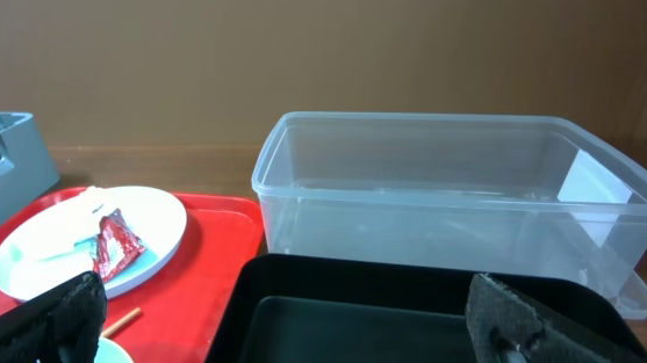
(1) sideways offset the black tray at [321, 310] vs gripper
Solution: right by 2.9 cm
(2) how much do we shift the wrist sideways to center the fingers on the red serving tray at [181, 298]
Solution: left by 9.3 cm
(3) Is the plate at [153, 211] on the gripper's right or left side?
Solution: left
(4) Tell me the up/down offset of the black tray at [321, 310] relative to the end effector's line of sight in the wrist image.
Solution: down by 18.0 cm
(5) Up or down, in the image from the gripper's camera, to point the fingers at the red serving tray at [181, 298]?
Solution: down
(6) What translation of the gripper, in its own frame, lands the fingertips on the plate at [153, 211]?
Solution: left by 15.6 cm / down by 17.3 cm / forward by 29.9 cm
